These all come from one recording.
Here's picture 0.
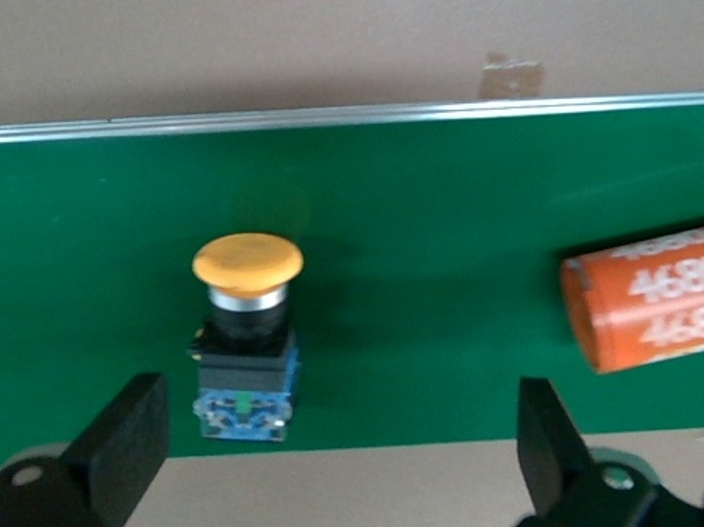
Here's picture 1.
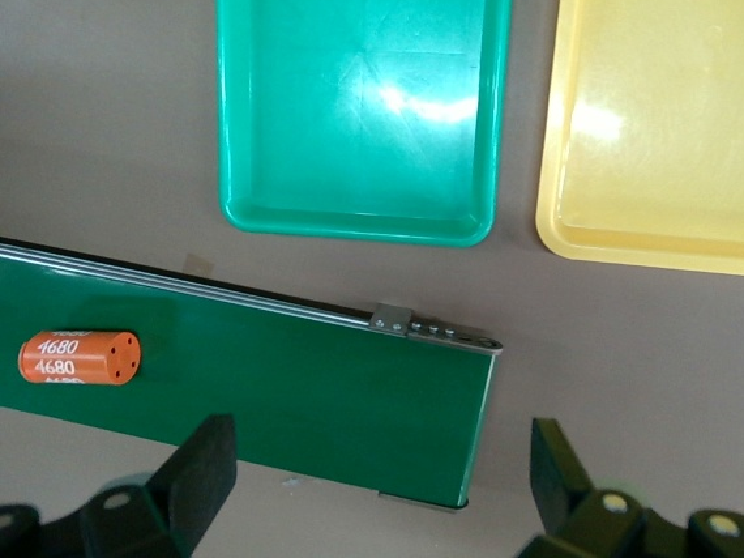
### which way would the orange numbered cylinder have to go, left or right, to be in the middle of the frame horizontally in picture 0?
left

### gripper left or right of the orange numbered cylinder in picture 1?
right

